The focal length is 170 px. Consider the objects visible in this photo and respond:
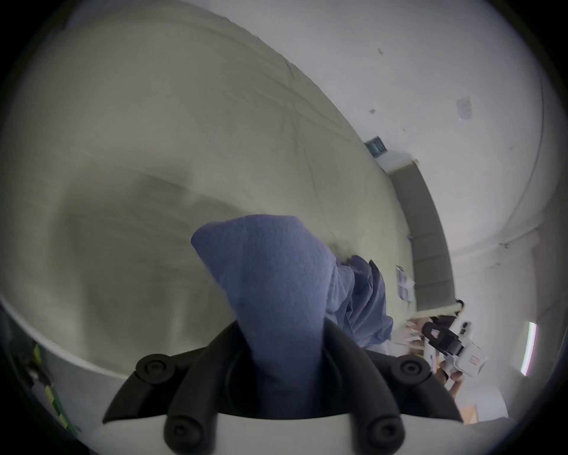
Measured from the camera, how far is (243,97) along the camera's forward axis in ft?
0.887

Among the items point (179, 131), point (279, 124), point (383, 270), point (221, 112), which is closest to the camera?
point (179, 131)

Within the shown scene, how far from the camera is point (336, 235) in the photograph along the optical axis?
0.329m

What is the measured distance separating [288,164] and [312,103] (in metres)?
0.426

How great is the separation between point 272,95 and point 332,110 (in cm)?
50.5

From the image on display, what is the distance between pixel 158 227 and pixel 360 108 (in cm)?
127.1

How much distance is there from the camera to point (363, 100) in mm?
818

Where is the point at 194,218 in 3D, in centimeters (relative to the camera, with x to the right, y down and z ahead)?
(-9.7, -1.1, 16.6)

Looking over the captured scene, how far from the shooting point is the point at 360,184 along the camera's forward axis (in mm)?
514

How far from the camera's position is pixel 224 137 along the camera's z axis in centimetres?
21.9

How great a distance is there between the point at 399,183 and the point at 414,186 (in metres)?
0.141

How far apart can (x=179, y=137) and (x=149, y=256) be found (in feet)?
0.505

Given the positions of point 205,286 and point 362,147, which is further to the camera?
point 362,147

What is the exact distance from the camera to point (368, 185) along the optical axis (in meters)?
0.575

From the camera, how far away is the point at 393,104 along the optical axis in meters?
0.770

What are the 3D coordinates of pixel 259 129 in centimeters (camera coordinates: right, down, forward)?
(-4.5, -18.1, 27.2)

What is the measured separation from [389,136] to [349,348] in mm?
1444

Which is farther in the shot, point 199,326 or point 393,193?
point 393,193

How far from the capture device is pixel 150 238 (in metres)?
0.131

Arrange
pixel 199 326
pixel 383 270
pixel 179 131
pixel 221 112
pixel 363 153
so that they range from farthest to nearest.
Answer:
pixel 363 153, pixel 383 270, pixel 221 112, pixel 179 131, pixel 199 326

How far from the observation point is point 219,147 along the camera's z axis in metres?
0.209

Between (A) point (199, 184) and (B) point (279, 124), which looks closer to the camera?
(A) point (199, 184)

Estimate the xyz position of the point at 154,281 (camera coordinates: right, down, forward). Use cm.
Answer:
(-12.2, 5.0, 12.3)
